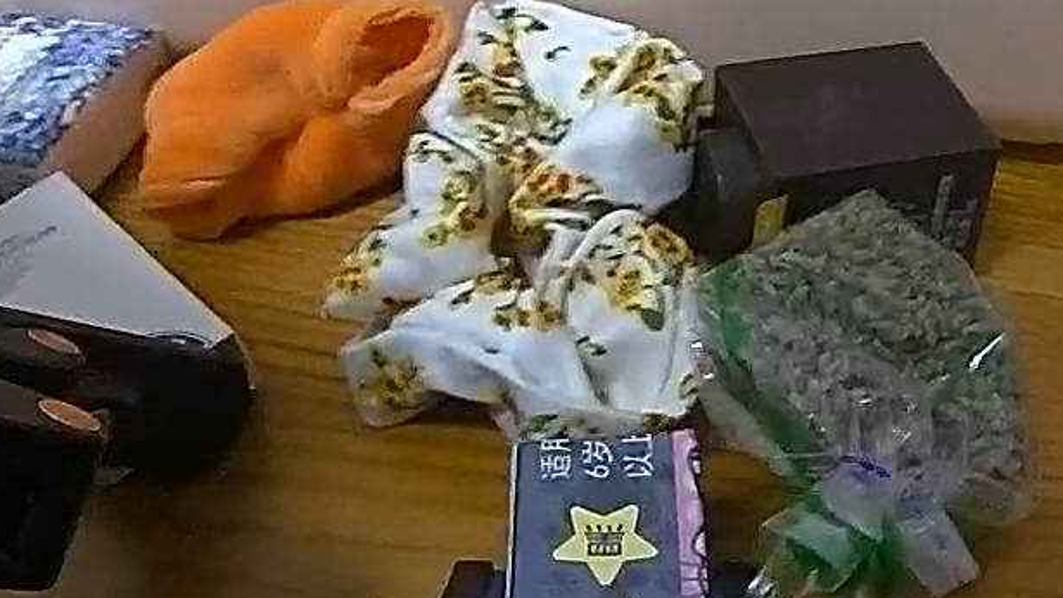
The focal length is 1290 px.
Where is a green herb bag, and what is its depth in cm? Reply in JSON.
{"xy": [858, 384], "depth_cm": 17.0}
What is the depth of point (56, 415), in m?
0.125
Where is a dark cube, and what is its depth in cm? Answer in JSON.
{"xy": [849, 140], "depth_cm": 20.3}
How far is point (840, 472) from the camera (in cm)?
15.9
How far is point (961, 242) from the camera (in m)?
0.214
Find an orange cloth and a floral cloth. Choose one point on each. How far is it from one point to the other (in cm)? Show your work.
Orange cloth: pixel (287, 113), depth ≈ 22.1 cm
Floral cloth: pixel (531, 225), depth ≈ 20.3 cm
Offset in the image plane ≈ 4.9 cm
Depth offset = 22.1 - 20.3 = 1.8 cm
Total distance = √(offset in the image plane² + depth offset²) = √(4.9² + 1.8²) = 5.2 cm
